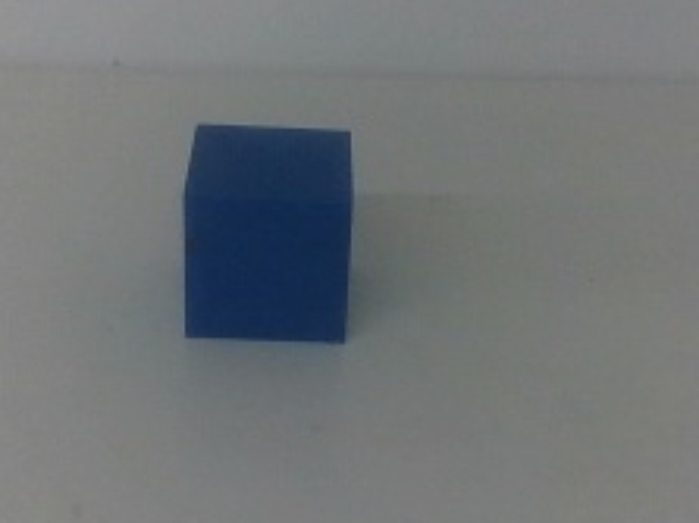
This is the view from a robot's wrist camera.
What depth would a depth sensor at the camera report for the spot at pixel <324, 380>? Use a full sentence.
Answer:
The camera is separated from the spot at pixel <324, 380> by 42.4 centimetres.
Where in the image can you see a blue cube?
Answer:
<271, 233>
